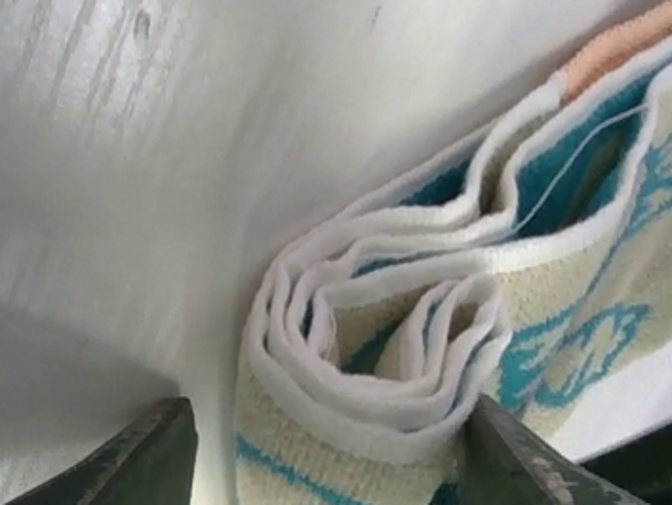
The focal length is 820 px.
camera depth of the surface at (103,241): 12 cm.
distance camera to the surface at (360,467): 14 cm.
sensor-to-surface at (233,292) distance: 14 cm.
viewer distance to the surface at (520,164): 16 cm.
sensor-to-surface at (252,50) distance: 12 cm.
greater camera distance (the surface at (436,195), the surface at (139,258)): The surface at (436,195).
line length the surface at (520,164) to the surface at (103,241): 9 cm.
